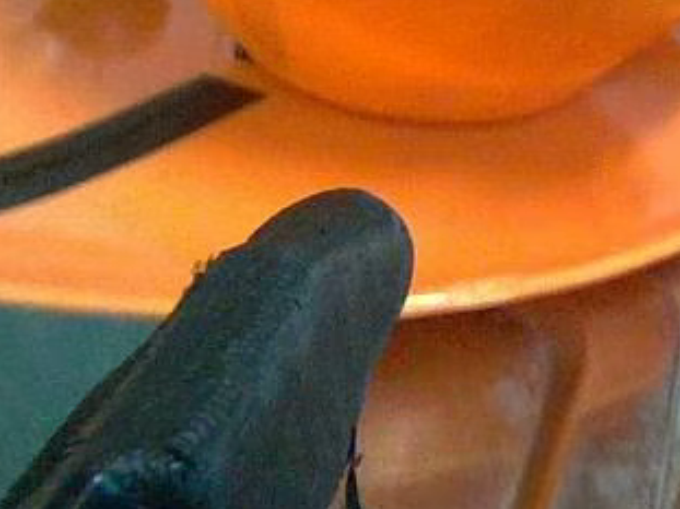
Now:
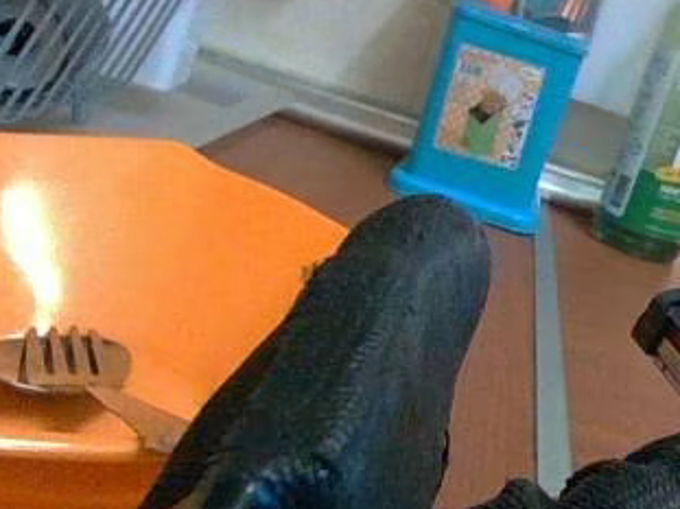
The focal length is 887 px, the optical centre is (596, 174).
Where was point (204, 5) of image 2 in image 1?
out of view
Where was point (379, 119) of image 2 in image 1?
out of view
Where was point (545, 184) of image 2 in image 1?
out of view
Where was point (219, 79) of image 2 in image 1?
out of view
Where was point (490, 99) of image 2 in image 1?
out of view
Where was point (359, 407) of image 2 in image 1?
on the gripper
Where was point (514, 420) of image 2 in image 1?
out of view
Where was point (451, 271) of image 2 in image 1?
on the gripper
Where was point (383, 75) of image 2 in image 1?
out of view
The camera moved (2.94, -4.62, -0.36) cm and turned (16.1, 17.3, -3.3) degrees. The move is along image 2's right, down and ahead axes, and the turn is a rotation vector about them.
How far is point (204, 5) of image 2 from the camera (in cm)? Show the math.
Match in image 1: out of view, so can't triangulate
Depth by eye ≈ 58.7 cm
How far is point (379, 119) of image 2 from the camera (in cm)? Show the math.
Match in image 1: out of view, so can't triangulate
Depth by eye ≈ 75.8 cm
